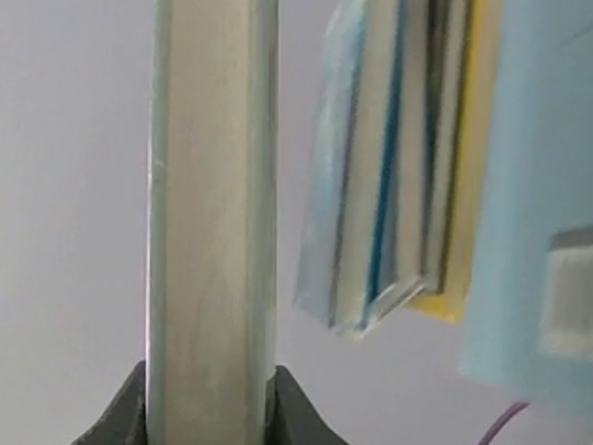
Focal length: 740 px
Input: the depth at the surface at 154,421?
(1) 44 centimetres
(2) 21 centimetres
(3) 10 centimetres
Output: (3) 10 centimetres
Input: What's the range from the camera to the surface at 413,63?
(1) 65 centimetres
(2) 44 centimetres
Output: (2) 44 centimetres
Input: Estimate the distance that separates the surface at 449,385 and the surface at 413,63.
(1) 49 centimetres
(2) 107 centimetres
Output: (1) 49 centimetres
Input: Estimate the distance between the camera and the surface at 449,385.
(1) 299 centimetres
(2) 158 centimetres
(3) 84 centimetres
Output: (3) 84 centimetres
